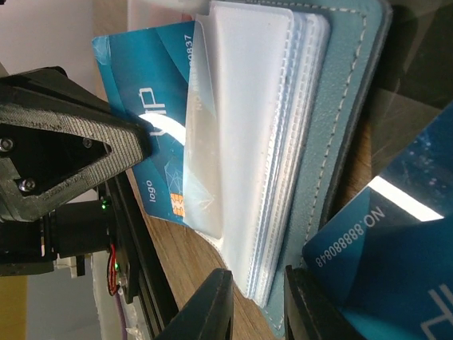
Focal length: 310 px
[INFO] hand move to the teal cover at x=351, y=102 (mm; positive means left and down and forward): [-20, -57, -2]
